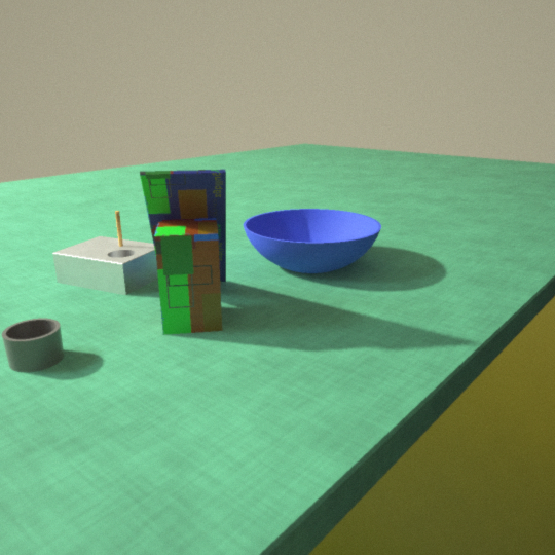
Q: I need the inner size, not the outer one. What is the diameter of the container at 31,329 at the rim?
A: around 3.5 cm
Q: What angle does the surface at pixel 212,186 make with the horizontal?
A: around 52°
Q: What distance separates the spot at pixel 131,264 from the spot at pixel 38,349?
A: around 16.4 cm
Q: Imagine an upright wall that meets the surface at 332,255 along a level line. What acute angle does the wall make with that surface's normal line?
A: around 60°
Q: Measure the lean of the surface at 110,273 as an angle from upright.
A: around 0°
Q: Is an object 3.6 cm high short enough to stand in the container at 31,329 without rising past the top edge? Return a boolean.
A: false
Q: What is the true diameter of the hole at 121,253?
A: around 2.9 cm
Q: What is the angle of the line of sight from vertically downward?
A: around 70°
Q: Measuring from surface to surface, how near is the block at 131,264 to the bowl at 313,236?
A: around 9.0 cm
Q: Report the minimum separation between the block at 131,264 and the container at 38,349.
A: around 11.7 cm
